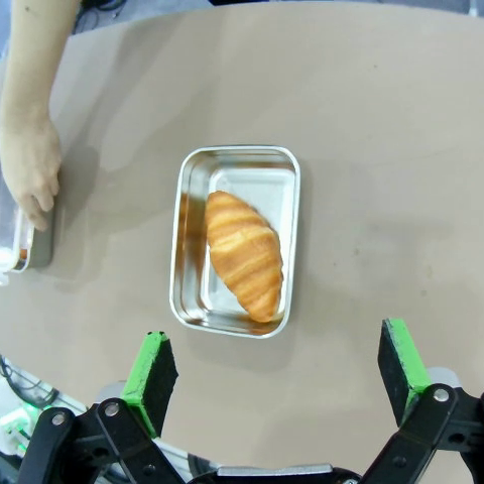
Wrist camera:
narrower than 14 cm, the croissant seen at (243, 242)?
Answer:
yes
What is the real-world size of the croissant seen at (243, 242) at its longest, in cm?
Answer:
13
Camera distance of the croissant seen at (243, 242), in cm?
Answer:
35
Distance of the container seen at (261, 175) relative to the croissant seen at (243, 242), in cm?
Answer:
9
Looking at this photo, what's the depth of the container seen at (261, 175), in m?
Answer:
0.39
